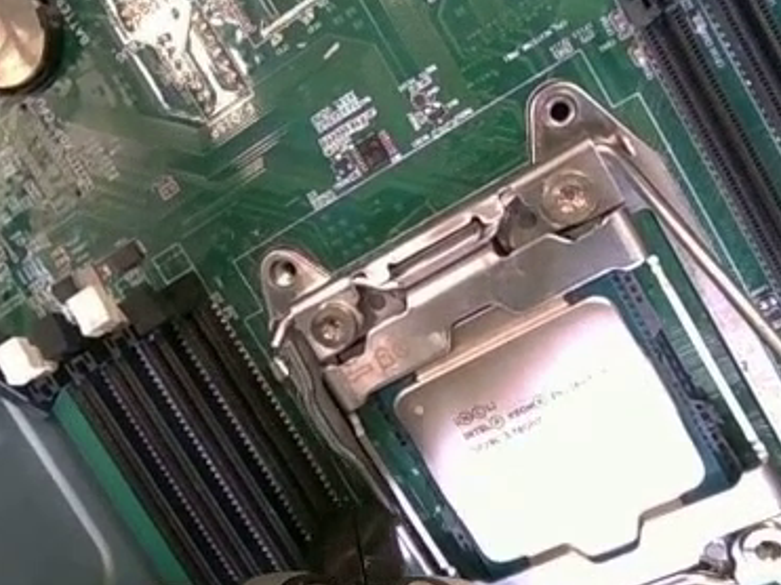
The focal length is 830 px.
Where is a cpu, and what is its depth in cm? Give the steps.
Pixel: (577, 417)
Opposite edges: (449, 504), (663, 385)
Size in pixels = √((663 − 449)² + (504 − 385)²) = 245 px
Actual size ≈ 4.3 cm
Depth = focal length × actual size ÷ size in pixels = 830 × 4.3 ÷ 245 = 14.6 cm
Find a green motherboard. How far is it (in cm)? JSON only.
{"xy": [249, 118], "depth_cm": 15.3}
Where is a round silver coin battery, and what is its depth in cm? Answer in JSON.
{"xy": [3, 28], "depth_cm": 15.5}
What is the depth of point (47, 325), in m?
0.155
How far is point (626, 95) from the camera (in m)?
0.134
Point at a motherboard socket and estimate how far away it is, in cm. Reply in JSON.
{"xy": [339, 335], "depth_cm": 15.3}
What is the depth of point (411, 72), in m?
0.143
